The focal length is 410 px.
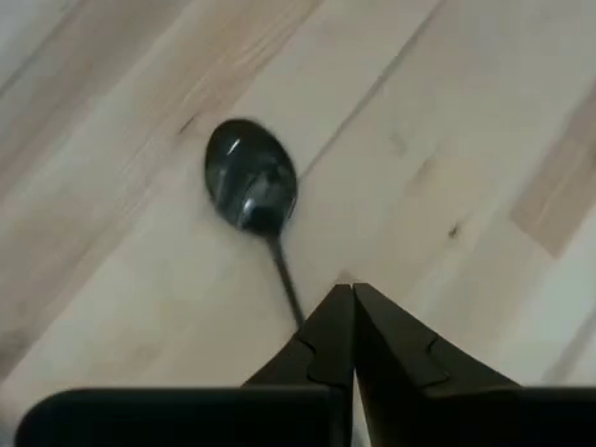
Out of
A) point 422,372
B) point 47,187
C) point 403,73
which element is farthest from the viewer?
point 403,73

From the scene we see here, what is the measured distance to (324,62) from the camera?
0.20m

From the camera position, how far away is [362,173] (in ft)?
0.65

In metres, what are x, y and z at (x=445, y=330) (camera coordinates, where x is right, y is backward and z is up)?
(0.074, -0.202, -0.054)

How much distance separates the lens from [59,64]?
0.18 m

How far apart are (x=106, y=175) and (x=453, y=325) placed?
0.18 m

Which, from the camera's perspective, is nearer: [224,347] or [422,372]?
[422,372]

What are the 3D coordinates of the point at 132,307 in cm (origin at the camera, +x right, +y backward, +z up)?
(-7.2, -18.4, -3.7)

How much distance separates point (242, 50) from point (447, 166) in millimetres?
114

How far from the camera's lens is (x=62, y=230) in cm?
18.0

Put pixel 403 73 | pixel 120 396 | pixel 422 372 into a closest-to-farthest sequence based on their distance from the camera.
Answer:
pixel 120 396 < pixel 422 372 < pixel 403 73

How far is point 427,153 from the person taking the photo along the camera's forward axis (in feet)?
0.66

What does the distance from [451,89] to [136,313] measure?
18.4 centimetres

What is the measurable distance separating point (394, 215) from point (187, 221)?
9.7 centimetres

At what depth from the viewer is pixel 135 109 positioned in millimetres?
184

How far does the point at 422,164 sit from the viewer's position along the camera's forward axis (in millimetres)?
201

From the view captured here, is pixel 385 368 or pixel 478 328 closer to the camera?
pixel 385 368

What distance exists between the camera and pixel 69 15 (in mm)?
181

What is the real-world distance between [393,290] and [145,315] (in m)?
0.12

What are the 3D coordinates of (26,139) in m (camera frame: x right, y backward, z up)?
(-0.115, -0.179, 0.036)

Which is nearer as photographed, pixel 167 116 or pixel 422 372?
pixel 422 372

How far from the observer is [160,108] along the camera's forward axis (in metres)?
0.19

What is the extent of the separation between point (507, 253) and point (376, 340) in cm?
16.0
